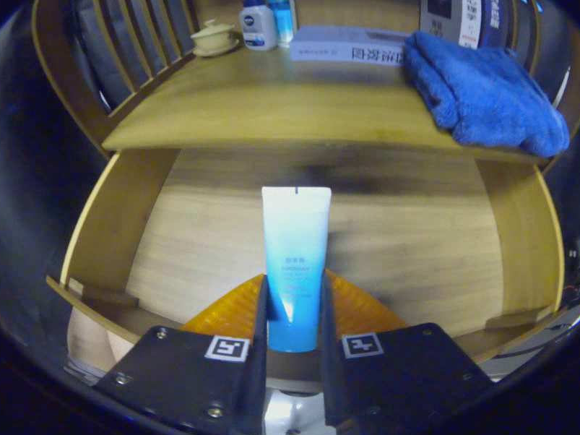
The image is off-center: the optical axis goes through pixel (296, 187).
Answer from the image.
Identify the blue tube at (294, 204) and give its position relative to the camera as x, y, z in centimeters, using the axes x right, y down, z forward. (-0.1, 1.0, 12.1)
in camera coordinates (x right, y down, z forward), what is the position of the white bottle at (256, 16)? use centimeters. (-6.1, -30.6, 26.9)
